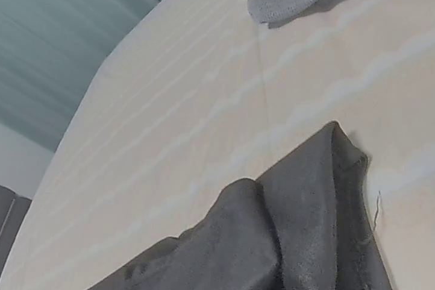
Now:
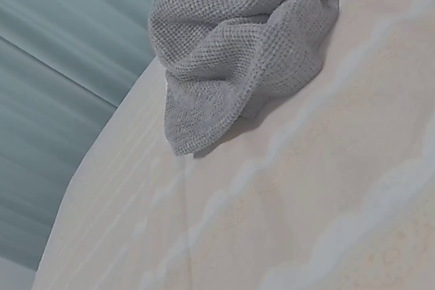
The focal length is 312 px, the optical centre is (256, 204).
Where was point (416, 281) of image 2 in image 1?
[422, 82]
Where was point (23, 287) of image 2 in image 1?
[34, 165]
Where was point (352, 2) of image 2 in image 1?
out of view
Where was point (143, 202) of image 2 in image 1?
[212, 61]
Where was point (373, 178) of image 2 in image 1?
[407, 38]
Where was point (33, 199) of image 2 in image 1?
[58, 78]
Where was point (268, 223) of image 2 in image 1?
[334, 61]
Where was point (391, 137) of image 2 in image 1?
[422, 21]
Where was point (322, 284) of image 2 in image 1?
[367, 86]
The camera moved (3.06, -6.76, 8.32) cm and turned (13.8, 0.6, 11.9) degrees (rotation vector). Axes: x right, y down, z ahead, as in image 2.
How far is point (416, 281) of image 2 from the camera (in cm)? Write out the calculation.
Same point in image 1: (422, 82)
Lens distortion: too large to triangulate
Depth by eye ≈ 8.3 cm
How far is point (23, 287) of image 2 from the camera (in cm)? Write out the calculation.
Same point in image 1: (34, 165)
Lens distortion: too large to triangulate
Depth by eye ≈ 200.6 cm
